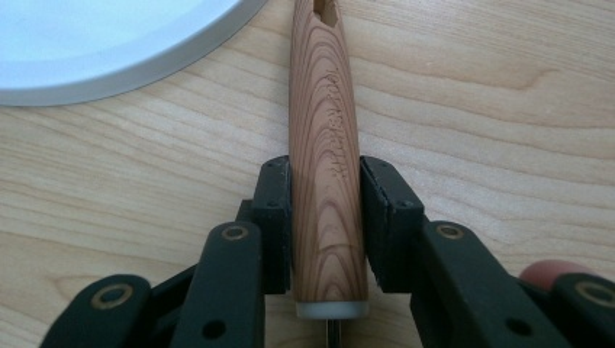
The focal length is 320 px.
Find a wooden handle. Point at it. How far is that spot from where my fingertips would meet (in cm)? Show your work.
Where the fingertips would meet: at (331, 192), depth ~ 11.2 cm
Wooden handle: at (327, 234), depth ~ 8.1 cm
Forward = object depth - fingertip depth = 8.1 - 11.2 = -3.1 cm
Right of the fingertips ~ -0.4 cm
Down from the fingertips ~ 0.9 cm
Distance = sqrt(forward**2 + right**2 + down**2) = sqrt((-3.1)**2 + (-0.4)**2 + 0.9**2) = 3.3 cm
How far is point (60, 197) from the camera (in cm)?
11.1
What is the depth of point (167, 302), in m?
0.065
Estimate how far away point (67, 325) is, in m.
0.050
